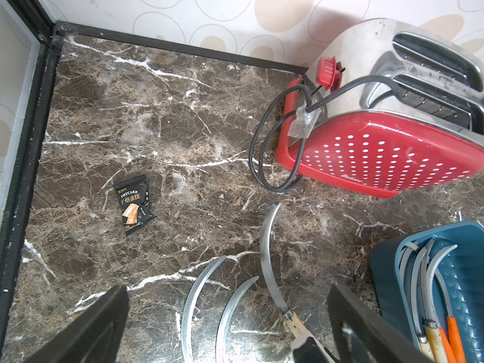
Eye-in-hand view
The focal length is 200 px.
**tool tip to the dark snack packet, distance please
A. 49.6 centimeters B. 27.6 centimeters**
B

